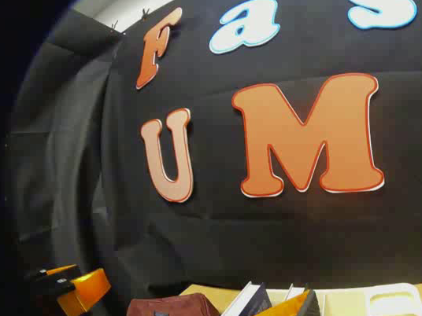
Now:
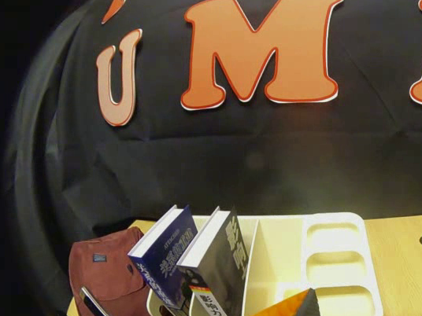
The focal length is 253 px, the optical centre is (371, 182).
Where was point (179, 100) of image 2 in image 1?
[239, 187]
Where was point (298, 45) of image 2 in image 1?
[344, 138]
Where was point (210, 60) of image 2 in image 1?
[266, 152]
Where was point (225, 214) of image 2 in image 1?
[299, 291]
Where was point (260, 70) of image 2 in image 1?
[313, 162]
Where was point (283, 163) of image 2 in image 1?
[340, 241]
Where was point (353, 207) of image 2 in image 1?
[407, 277]
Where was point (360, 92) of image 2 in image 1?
[402, 176]
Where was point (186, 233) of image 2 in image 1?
[263, 303]
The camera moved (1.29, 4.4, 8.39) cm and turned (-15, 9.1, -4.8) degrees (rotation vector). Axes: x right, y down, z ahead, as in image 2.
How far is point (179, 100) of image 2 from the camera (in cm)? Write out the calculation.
In image 1: (239, 187)
Lens distortion: too large to triangulate
Estimated depth: about 41.8 cm
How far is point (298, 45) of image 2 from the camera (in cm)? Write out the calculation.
In image 1: (344, 138)
Lens distortion: too large to triangulate
Estimated depth: about 41.0 cm
